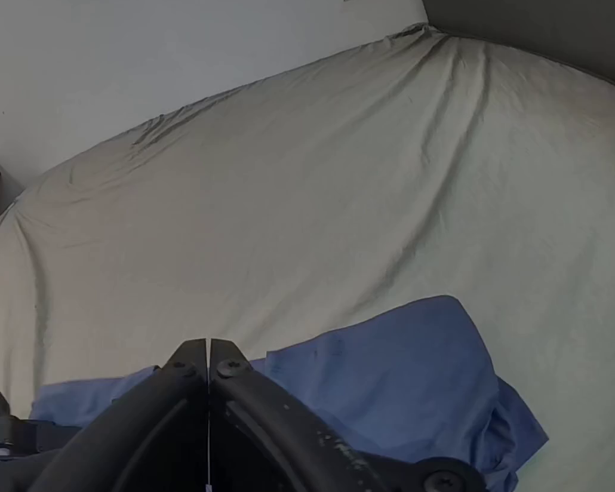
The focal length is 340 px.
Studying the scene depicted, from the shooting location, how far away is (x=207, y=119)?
1067 millimetres

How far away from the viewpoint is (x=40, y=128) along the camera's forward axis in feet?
3.945

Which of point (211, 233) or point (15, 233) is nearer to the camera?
point (211, 233)

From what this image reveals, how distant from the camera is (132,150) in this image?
1072mm

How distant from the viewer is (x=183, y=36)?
44.15 inches

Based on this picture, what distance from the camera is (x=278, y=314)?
0.382 m

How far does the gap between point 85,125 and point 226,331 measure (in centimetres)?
142.6

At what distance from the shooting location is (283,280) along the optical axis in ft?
1.383

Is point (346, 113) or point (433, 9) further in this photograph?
point (433, 9)

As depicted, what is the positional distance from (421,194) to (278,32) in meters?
1.091

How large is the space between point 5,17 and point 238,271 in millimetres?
1644

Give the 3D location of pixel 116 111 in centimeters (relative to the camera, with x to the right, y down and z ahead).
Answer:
(-83.5, -59.3, 125.0)

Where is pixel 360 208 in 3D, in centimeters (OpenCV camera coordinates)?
(7.7, -5.2, 49.0)

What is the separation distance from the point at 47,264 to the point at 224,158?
0.489m

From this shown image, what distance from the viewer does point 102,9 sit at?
3.160ft

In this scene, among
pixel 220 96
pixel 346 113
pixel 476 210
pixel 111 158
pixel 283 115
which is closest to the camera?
pixel 476 210

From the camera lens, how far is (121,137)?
1.271 metres

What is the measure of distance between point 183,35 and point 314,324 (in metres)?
1.293

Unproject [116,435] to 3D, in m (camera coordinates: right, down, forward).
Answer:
(-0.036, 0.041, 0.056)

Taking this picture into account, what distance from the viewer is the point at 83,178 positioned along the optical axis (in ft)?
3.314

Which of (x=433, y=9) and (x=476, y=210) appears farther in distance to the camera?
(x=433, y=9)

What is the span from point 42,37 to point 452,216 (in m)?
1.656

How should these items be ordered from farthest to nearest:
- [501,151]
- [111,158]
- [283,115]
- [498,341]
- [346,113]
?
[111,158] → [283,115] → [346,113] → [501,151] → [498,341]
